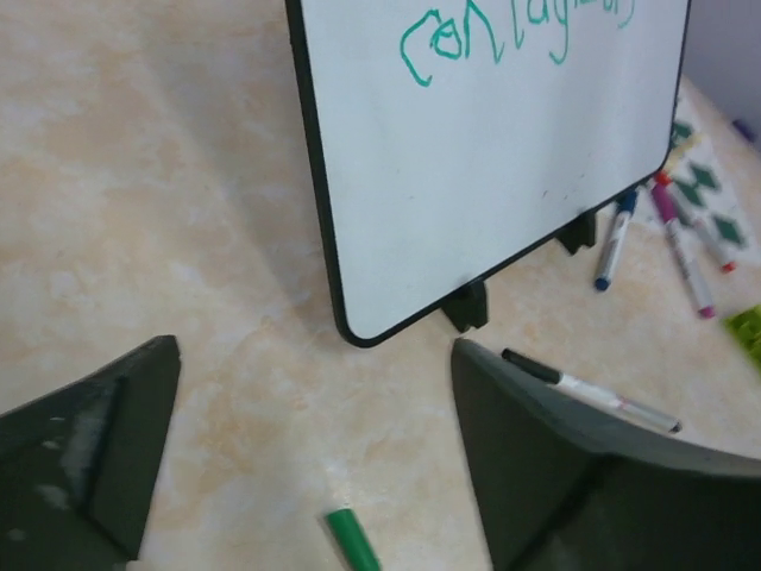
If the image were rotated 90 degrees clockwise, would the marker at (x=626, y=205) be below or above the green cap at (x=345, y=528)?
below
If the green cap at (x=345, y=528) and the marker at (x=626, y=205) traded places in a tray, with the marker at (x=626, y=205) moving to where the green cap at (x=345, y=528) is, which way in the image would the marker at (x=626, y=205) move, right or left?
left
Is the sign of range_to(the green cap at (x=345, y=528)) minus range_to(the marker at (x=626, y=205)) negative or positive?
negative
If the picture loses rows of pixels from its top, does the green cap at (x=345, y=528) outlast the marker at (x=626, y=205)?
yes
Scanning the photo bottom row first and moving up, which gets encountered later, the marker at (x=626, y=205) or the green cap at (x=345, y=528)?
the marker
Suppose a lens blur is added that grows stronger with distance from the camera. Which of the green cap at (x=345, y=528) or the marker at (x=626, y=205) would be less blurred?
the green cap
